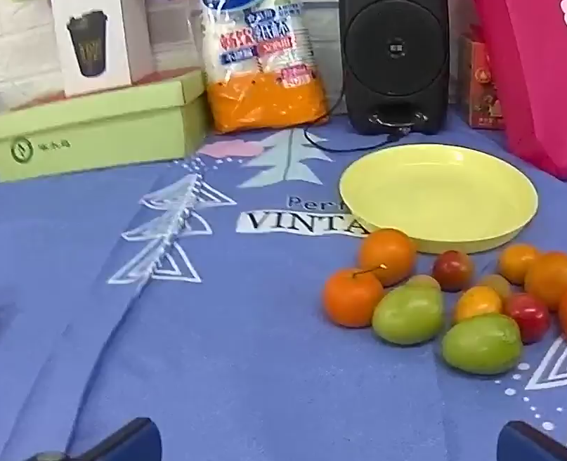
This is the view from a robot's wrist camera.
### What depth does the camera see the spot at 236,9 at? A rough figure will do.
Around 61 centimeters

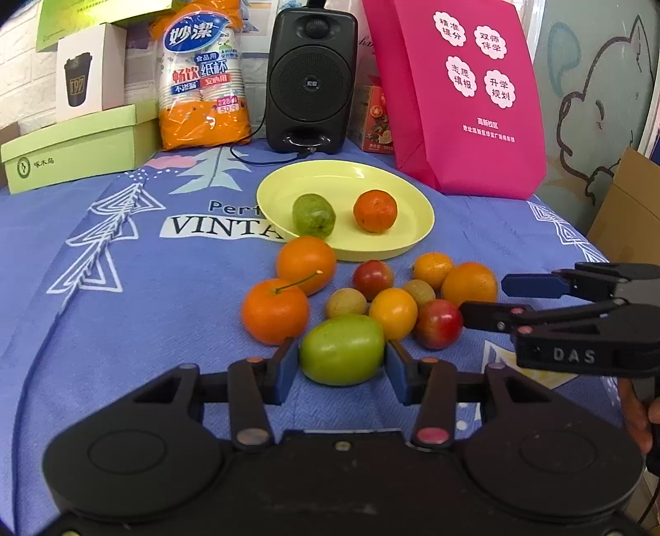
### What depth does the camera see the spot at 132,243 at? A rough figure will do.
Around 23 centimeters

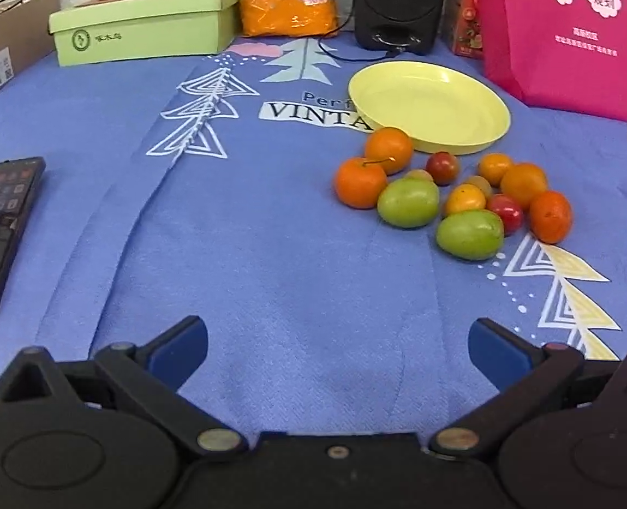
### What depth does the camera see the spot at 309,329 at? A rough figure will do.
Around 24 centimeters

